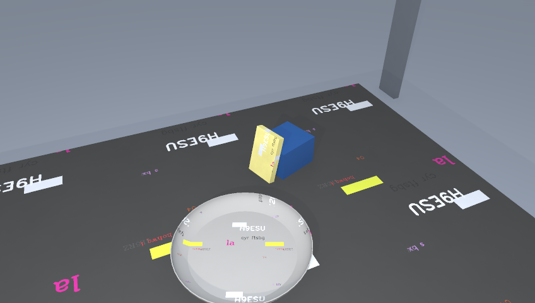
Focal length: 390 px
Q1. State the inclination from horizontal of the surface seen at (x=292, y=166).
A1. 90 deg.

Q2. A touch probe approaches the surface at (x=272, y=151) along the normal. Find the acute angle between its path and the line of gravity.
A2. 76 deg.

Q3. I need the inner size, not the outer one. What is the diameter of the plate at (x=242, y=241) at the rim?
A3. 0.181 m.

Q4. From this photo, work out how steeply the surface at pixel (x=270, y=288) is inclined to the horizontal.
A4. 0 deg.

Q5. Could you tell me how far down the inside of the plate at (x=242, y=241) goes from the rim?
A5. 0.020 m.

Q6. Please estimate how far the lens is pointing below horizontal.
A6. 38 deg.

